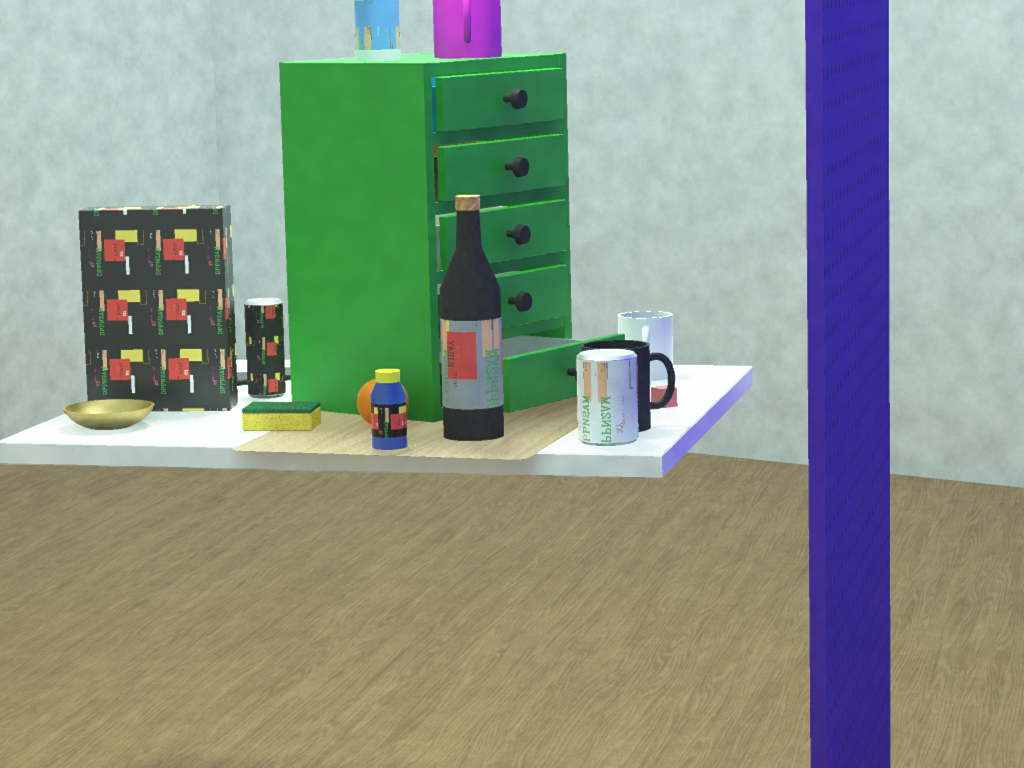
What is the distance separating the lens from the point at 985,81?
620.2 cm

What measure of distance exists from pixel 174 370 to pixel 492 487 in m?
2.852

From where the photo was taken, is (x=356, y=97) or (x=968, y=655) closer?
(x=356, y=97)

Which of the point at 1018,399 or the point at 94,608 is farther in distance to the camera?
the point at 1018,399

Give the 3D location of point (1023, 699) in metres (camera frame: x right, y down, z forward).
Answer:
(0.850, 0.525, 4.507)

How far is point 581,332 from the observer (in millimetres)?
6986

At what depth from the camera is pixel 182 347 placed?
142.71 inches

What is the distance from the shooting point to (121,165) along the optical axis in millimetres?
7369

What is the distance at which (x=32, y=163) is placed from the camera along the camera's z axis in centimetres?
710.8

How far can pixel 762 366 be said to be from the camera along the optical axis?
21.882 ft

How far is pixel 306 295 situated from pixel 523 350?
33.1 cm

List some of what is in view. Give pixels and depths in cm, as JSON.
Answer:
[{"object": "bottle", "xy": [388, 411], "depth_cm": 330.3}, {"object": "bowl", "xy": [108, 413], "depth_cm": 346.9}]

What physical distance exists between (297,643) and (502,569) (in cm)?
68.9

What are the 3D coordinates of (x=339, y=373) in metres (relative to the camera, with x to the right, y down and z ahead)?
(-0.228, -0.014, 3.585)

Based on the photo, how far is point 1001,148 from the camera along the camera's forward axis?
6201mm

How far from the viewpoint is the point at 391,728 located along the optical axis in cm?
442.6

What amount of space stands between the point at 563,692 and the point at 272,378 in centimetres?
112.1
